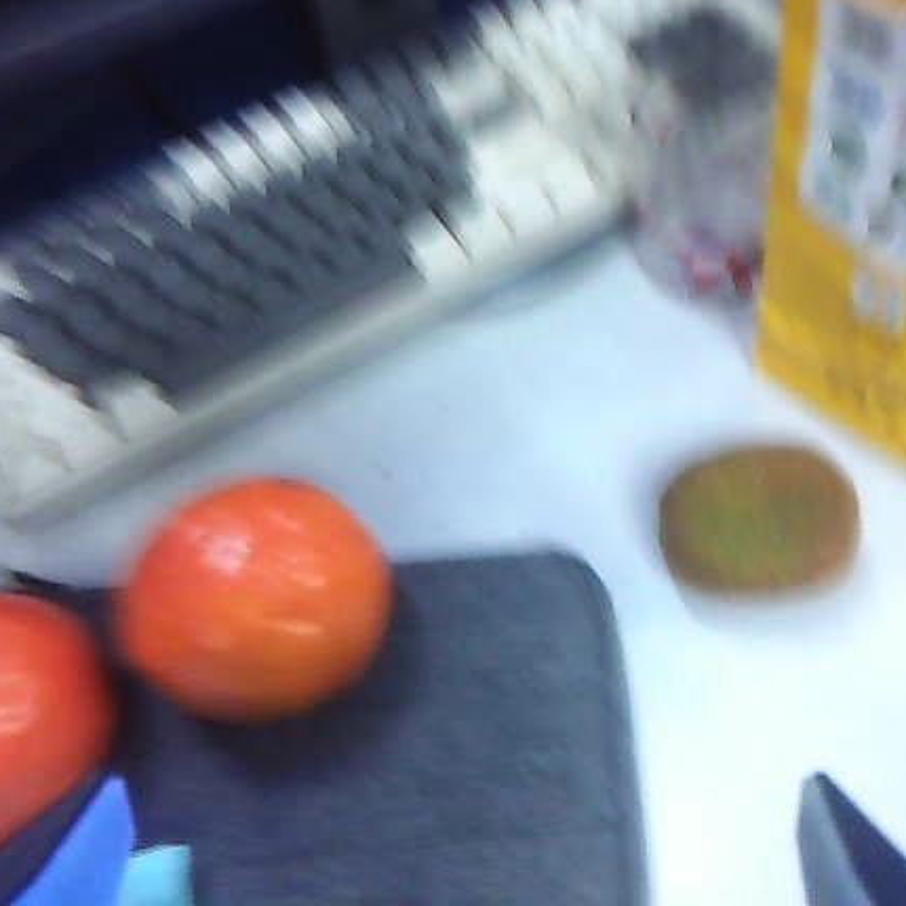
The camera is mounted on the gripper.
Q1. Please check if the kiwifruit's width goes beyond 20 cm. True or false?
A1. False

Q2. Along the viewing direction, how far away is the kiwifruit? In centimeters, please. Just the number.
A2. 32.3

